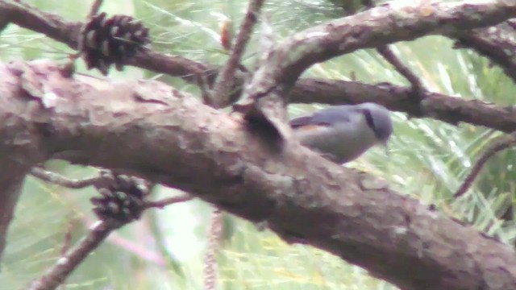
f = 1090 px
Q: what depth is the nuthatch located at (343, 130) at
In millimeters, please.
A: Maybe 971 millimeters.
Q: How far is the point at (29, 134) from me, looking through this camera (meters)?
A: The depth is 0.603 meters.
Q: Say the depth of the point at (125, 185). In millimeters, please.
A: It's roughly 737 millimeters from the lens.
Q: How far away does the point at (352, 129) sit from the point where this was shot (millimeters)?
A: Roughly 988 millimeters from the viewpoint.
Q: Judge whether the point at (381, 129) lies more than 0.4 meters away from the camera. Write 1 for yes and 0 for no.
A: 1
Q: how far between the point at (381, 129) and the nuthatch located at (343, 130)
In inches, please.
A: 1.7 inches
